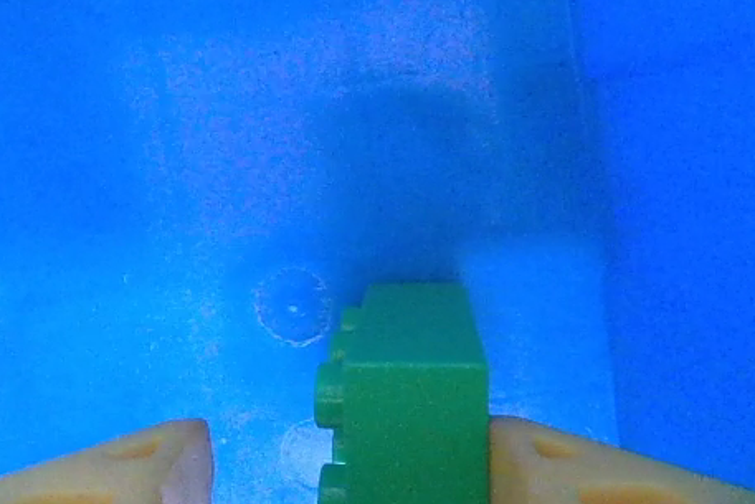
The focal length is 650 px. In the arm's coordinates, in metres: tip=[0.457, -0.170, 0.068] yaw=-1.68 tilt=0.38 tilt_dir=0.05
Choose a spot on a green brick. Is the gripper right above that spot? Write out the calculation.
Green brick: at (402, 387)
Going straight down, the gripper lands at: (341, 454)
Error right in the image ≈ 0.009 m
Error up in the image ≈ 0.012 m
Image right, in the arm's axes = (cos(yaw), sin(yaw)) = (cos(-1.68), sin(-1.68)) = (-0.109, -0.994)
Image up, in the arm's axes = (-sin(yaw), cos(yaw)) = (0.994, -0.109)
Move = error right × image right + error up × image up = 0.009 × (-0.109, -0.994) + 0.012 × (0.994, -0.109) = (0.011, -0.010) m
New position = tip + move = (0.457, -0.170) + (0.011, -0.010) = (0.468, -0.180) m
Distance to move = √(0.011² + (-0.010)²) = 0.015 m
Lined up (within 0.02 m)? 0.015 < 0.02, so yes
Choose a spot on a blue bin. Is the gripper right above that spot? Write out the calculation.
Blue bin: at (152, 85)
Going straight down, the gripper lands at: (341, 454)
Error right in the image ≈ -0.041 m
Error up in the image ≈ 0.058 m
Image right, in the arm's axes = (cos(yaw), sin(yaw)) = (cos(-1.68), sin(-1.68)) = (-0.109, -0.994)
Image up, in the arm's axes = (-sin(yaw), cos(yaw)) = (0.994, -0.109)
Move = error right × image right + error up × image up = -0.041 × (-0.109, -0.994) + 0.058 × (0.994, -0.109) = (0.062, 0.034) m
New position = tip + move = (0.457, -0.170) + (0.062, 0.034) = (0.519, -0.136) m
Distance to move = √(0.062² + 0.034²) = 0.071 m
Lined up (within 0.02 m)? 0.071 ≥ 0.02, so no
